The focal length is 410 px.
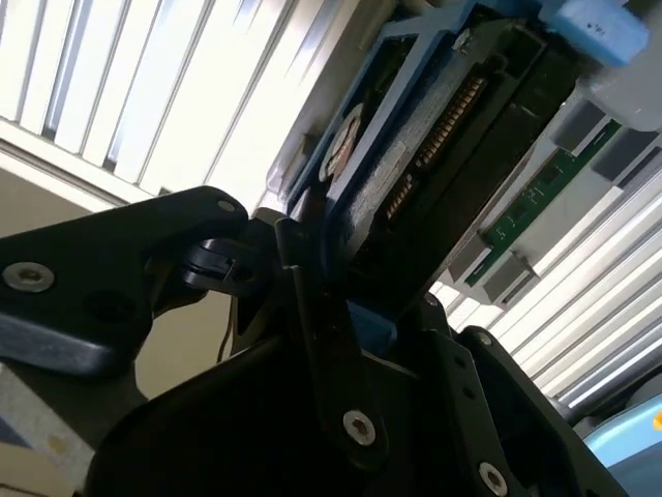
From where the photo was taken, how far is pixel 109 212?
0.09 m

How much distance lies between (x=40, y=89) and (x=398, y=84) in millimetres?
251

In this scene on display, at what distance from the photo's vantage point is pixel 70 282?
0.227ft

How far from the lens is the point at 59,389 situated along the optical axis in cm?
6.1

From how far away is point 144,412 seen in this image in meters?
0.06

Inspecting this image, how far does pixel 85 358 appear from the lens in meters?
0.06

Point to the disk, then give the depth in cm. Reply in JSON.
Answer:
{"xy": [413, 155], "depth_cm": 10.6}

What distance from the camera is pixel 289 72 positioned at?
25.0 cm

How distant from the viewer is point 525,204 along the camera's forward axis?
271 millimetres

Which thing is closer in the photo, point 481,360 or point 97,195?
point 481,360

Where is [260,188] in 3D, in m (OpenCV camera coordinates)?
(-0.049, -0.041, 0.292)

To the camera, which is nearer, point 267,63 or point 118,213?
point 118,213

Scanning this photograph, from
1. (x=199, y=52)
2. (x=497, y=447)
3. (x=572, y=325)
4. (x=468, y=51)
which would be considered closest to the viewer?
(x=497, y=447)

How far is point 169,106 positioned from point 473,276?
23.5 centimetres

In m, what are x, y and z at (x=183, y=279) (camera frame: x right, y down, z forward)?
(-0.037, 0.008, 0.103)

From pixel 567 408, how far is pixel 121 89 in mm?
472

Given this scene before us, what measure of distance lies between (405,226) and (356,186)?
33mm

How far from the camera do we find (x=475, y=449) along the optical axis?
7.2 centimetres
